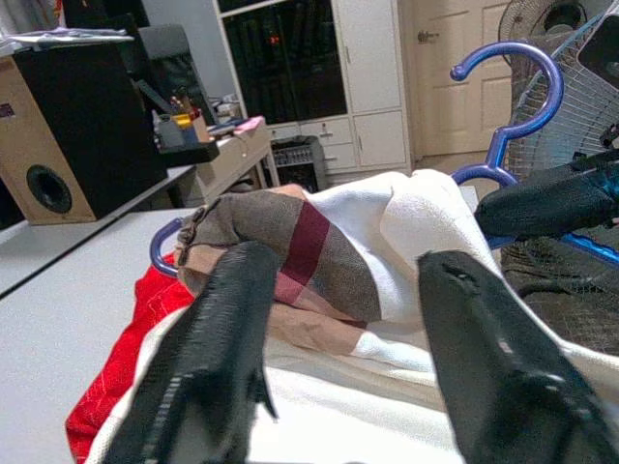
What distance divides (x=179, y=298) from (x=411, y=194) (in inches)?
12.16

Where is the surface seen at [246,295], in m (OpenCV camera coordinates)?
(-0.012, 0.012, 0.073)

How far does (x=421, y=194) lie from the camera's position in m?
0.202

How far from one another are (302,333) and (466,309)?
5.42 inches

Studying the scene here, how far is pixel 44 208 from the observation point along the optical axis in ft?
2.913

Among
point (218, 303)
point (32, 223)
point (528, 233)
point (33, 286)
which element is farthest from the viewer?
point (32, 223)

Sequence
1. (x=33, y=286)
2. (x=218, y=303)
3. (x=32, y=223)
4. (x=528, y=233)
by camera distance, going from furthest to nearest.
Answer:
1. (x=32, y=223)
2. (x=33, y=286)
3. (x=528, y=233)
4. (x=218, y=303)

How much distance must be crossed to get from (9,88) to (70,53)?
0.452ft

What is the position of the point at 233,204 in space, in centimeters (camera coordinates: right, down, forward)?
(-4.5, -1.6, 22.4)

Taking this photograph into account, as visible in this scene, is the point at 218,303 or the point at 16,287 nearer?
the point at 218,303

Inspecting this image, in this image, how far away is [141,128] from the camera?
38.28 inches

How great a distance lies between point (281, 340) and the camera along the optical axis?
20.8 cm

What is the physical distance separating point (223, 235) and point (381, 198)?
0.301ft

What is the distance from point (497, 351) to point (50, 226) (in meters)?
1.036

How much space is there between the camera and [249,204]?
22.2 cm

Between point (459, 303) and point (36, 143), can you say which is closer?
point (459, 303)

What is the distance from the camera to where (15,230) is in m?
0.915

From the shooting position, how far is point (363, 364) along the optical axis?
0.689ft

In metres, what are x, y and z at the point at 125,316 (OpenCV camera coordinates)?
(-0.241, 0.108, 0.504)

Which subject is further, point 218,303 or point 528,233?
point 528,233

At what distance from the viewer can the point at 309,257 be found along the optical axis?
22.2cm

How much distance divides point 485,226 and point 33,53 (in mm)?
897

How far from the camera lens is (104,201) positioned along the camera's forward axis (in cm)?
86.7
